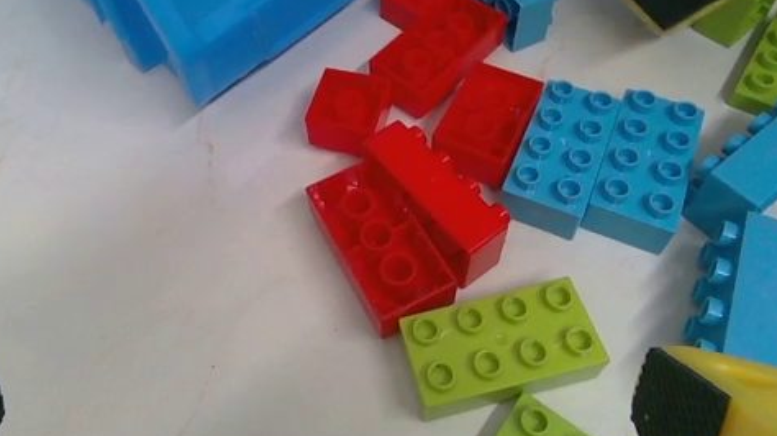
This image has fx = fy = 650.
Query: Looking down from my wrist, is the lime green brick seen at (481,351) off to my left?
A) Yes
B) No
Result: B) No
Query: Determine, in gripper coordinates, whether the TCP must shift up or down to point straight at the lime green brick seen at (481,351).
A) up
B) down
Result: B) down
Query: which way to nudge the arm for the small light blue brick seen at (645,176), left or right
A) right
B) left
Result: A) right
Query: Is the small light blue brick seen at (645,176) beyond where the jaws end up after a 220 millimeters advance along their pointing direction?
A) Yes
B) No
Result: B) No
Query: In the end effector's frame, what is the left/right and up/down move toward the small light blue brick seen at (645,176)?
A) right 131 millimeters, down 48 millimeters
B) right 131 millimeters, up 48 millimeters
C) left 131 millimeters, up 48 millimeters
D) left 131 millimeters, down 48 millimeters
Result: A) right 131 millimeters, down 48 millimeters
